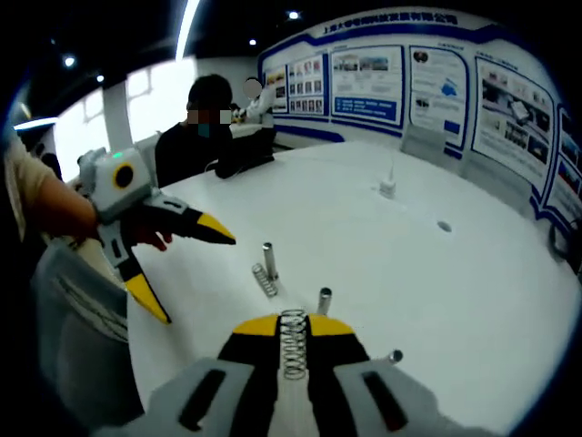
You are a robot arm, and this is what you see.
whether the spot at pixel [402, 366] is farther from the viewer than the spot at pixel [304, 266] no
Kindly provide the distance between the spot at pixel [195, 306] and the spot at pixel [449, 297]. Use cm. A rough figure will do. 36
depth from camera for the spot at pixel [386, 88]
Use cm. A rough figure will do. 166
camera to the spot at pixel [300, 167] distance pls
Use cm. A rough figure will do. 62
